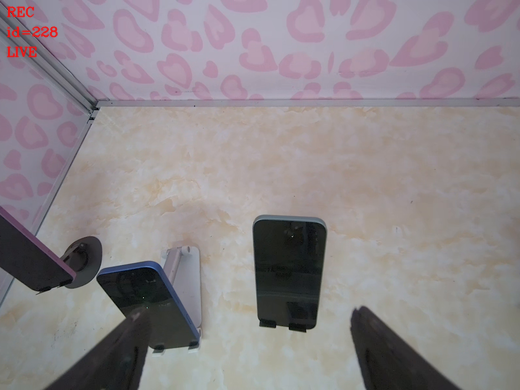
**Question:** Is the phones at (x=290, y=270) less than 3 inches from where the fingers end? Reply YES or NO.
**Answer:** NO

